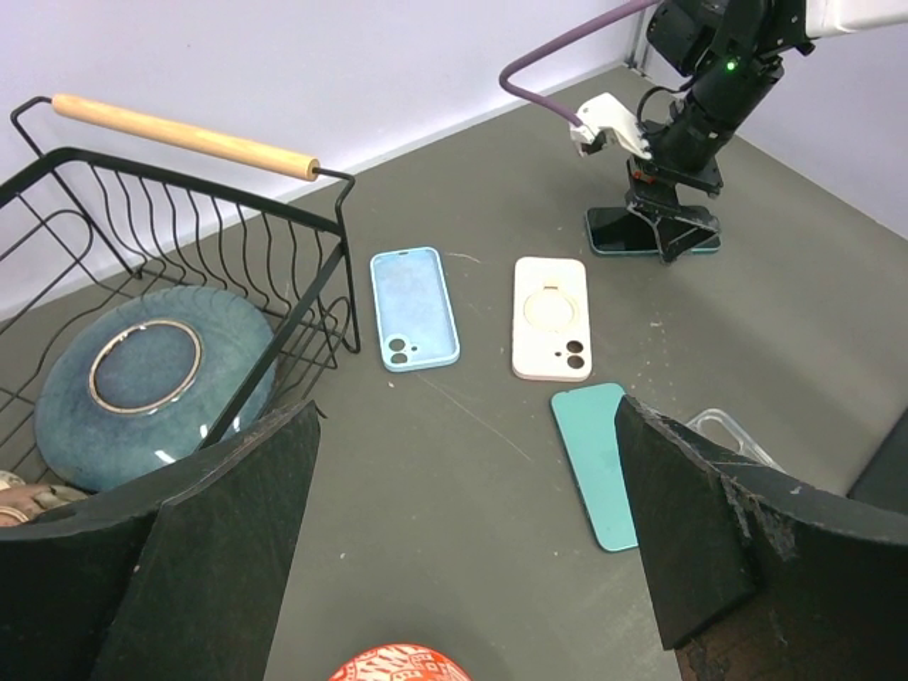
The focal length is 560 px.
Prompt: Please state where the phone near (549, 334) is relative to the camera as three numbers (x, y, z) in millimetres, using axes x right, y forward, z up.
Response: (88, 550, 7)

